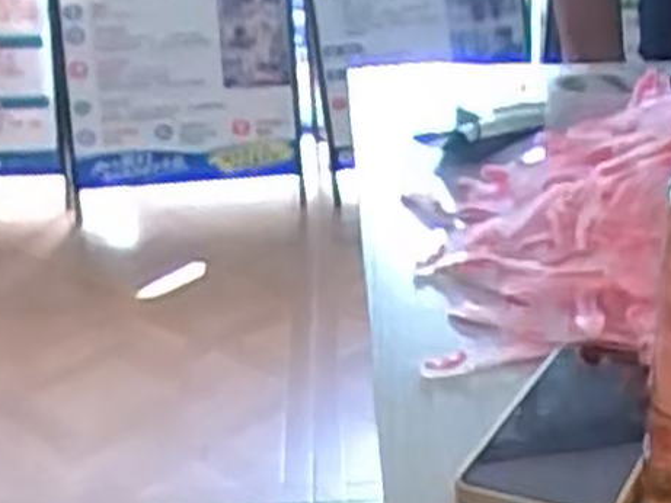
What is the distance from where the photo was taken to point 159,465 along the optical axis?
191.0 centimetres

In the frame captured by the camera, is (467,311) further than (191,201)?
No

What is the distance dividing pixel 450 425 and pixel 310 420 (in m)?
1.37

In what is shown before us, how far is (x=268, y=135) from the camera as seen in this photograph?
259.3 cm

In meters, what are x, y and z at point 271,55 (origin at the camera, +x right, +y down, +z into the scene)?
(-0.157, -0.484, 2.931)

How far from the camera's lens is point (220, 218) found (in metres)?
2.79

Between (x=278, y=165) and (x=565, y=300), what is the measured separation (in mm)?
1900

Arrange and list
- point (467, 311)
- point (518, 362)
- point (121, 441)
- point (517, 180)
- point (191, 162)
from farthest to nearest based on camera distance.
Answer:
1. point (191, 162)
2. point (121, 441)
3. point (517, 180)
4. point (467, 311)
5. point (518, 362)

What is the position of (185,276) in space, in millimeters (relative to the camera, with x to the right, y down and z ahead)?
(-324, 56, 2567)

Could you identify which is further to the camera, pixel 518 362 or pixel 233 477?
pixel 233 477

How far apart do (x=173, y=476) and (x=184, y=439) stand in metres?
0.09

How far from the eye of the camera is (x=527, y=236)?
0.75 metres

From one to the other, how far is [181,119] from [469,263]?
2.22 metres

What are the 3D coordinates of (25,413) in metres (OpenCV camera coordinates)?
(-0.585, 0.307, 2.243)

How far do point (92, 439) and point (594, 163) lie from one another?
149.2 cm

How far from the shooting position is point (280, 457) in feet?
6.22

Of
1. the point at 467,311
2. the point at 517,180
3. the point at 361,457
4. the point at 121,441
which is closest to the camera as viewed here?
the point at 467,311

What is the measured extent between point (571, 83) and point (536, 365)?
1.496 feet

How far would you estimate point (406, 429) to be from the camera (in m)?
0.60

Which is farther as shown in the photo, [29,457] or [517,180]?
[29,457]

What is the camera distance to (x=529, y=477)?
56.8 cm

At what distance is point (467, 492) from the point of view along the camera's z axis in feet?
1.71

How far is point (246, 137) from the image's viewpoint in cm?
267.4
